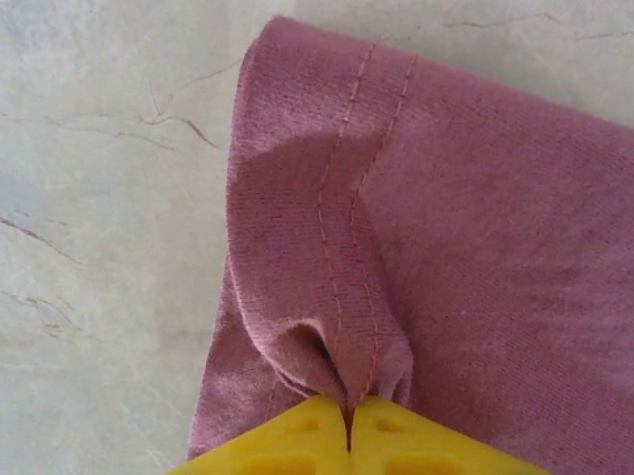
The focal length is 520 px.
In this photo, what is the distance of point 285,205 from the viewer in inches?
3.38

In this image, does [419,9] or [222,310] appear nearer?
[419,9]

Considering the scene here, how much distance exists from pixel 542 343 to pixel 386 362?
0.03 m

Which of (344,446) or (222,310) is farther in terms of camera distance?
(222,310)

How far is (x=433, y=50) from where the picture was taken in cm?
8.0

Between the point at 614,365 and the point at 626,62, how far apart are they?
0.05 meters

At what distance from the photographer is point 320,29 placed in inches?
3.22

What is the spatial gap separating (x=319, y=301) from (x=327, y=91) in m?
0.03

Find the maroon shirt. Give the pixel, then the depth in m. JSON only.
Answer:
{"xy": [524, 284], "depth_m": 0.086}

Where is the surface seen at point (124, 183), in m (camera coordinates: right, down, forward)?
(-0.035, -0.010, 0.096)

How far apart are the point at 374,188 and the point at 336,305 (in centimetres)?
2.1

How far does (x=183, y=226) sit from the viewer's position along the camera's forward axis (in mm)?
97

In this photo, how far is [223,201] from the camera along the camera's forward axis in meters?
0.09

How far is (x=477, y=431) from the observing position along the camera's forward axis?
96mm

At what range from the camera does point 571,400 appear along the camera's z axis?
0.09 m

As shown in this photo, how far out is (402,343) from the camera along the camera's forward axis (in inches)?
3.50

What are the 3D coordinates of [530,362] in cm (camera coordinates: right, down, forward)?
(3.8, 2.2, 9.0)
